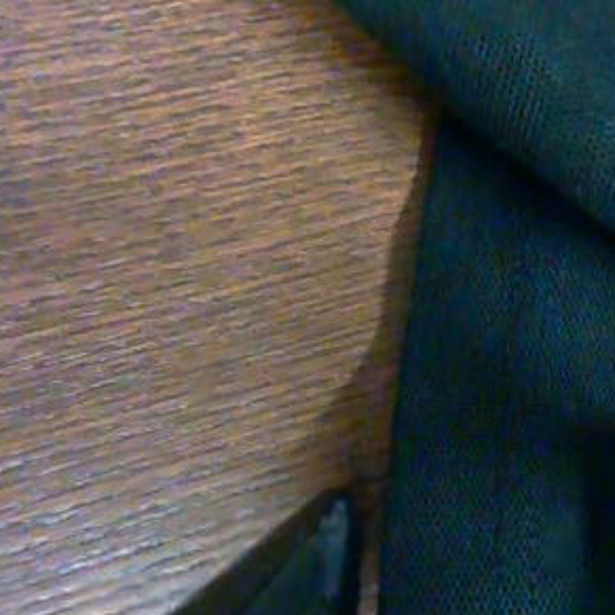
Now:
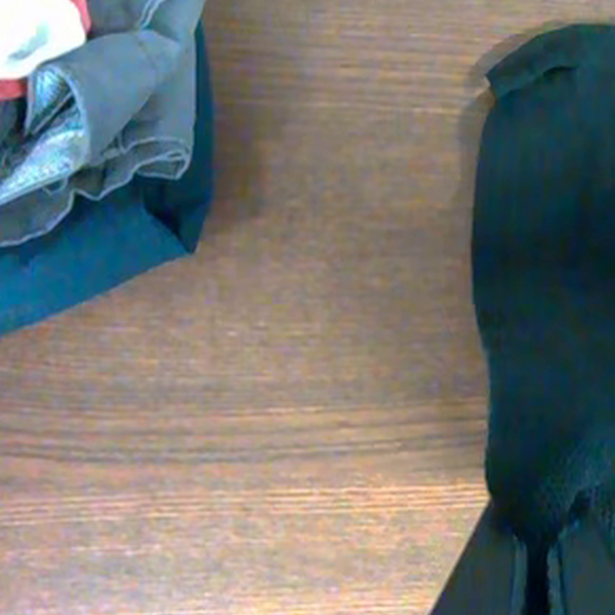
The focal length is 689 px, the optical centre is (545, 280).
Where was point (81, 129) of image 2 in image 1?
out of view
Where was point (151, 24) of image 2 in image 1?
out of view
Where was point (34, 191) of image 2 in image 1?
out of view
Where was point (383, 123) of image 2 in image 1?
out of view
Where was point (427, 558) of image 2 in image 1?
out of view
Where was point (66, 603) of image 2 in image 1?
out of view
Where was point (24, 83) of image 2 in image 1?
out of view
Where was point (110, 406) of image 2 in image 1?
out of view
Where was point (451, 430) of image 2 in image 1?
out of view
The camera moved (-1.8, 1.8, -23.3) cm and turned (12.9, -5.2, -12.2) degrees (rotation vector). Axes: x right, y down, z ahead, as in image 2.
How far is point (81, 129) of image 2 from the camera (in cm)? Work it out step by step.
Same point in image 1: out of view, so can't triangulate
Depth: about 24.3 cm
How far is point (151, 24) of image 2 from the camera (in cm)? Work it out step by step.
Same point in image 1: out of view, so can't triangulate
Depth: about 26.6 cm
